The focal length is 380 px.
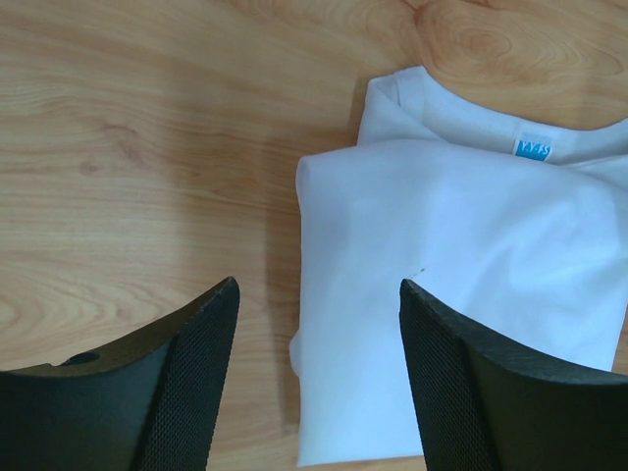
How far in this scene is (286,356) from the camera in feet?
0.76

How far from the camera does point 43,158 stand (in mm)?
168

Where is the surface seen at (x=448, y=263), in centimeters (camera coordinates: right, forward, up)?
(6.7, 20.0, -1.3)

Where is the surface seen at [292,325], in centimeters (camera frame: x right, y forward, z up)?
(-1.6, 22.7, -5.1)

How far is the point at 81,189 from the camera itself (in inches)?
6.90

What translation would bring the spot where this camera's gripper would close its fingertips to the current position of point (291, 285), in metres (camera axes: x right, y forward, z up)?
(-0.015, 0.070, -0.006)

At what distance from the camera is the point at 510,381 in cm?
6.3

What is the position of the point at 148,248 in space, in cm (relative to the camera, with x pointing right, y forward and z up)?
(-8.6, 19.1, -0.5)

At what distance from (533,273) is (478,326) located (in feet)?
0.51

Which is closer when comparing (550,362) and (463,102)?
(550,362)

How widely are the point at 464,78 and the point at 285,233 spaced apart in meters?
0.13

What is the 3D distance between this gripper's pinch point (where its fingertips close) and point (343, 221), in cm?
4.1

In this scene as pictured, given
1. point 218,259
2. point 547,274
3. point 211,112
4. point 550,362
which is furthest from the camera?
point 547,274

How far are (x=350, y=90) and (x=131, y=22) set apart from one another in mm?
104

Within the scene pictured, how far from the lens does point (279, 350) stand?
229 mm

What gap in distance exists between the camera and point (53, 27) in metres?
0.16

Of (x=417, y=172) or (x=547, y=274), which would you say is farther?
(x=547, y=274)

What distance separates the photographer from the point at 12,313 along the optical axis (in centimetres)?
18.2

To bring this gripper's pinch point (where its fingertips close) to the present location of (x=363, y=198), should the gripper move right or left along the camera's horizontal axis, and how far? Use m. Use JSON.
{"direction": "right", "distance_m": 0.021}

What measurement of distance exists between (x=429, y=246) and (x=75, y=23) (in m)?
0.19

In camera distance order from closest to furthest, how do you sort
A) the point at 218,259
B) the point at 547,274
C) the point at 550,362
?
the point at 550,362
the point at 218,259
the point at 547,274

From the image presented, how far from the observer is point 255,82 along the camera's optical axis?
0.18 meters

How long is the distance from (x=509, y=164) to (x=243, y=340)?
0.17 m

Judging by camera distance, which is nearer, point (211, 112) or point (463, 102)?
point (211, 112)

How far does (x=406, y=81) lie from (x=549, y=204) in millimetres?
106

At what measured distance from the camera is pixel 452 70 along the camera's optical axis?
210 mm

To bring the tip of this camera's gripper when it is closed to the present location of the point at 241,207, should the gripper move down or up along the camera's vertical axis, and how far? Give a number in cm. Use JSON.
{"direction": "up", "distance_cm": 3.6}
